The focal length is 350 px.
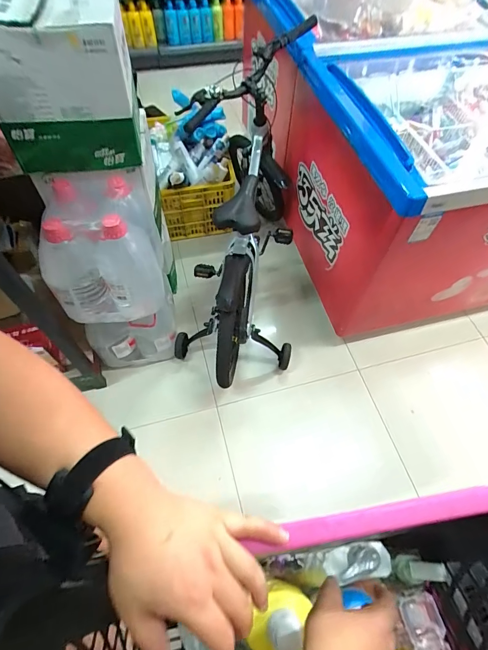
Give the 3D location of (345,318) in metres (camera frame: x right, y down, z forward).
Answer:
(0.381, -0.025, 1.319)

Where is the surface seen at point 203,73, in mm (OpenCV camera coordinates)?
(-259, -1620, 2251)

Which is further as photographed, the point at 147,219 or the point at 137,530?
the point at 147,219

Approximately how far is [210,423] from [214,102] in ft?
3.589

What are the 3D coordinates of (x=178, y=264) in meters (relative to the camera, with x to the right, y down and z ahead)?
(-0.309, -0.285, 1.643)

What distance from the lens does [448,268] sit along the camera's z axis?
1.135 metres

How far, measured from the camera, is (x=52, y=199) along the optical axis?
2.953 ft

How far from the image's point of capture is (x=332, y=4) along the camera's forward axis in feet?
4.946

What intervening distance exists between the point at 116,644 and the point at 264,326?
1.229 metres

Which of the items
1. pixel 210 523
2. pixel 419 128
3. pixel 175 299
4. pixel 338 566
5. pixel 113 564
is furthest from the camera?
pixel 175 299

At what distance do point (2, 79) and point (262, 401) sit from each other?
1.188 meters

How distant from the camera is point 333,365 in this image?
1.416 meters

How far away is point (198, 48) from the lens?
2136 mm

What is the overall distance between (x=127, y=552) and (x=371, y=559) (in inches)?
14.13

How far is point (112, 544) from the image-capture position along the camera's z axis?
27.6 centimetres

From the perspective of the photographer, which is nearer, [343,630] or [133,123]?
[343,630]

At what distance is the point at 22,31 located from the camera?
0.657 meters

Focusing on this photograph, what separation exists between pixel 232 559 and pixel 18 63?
94.4cm

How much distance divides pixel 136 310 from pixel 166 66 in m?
1.903

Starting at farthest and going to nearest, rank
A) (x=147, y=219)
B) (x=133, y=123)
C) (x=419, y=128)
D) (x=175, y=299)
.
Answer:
(x=175, y=299), (x=419, y=128), (x=147, y=219), (x=133, y=123)

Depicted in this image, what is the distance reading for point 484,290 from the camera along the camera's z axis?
1.356m

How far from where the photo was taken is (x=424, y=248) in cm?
101.0

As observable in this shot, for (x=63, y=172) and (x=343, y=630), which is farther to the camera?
(x=63, y=172)
